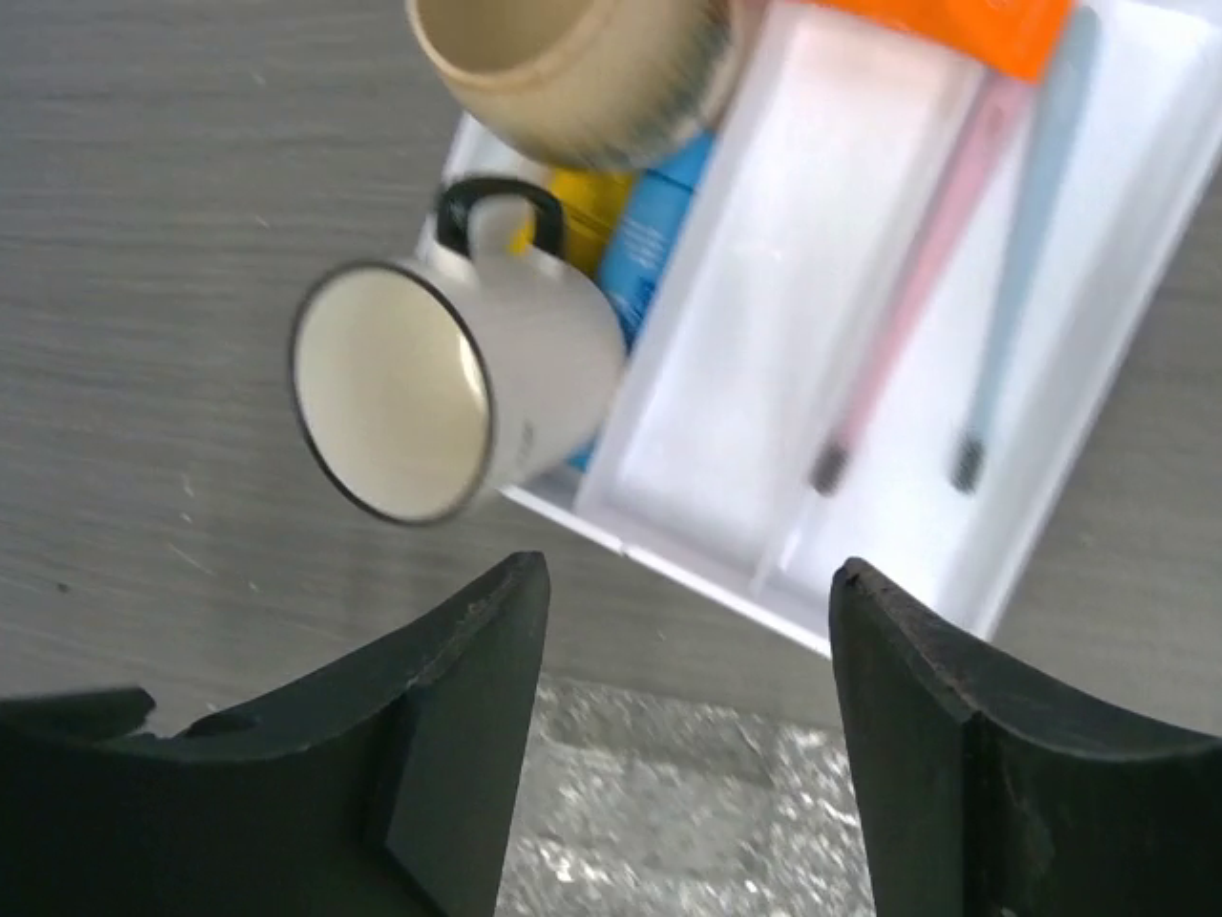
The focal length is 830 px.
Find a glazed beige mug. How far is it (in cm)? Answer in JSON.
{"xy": [592, 77], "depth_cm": 24.1}
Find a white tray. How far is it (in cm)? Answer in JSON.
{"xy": [694, 497], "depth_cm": 35.7}
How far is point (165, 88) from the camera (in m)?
0.431
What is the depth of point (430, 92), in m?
0.386
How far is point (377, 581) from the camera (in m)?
0.407
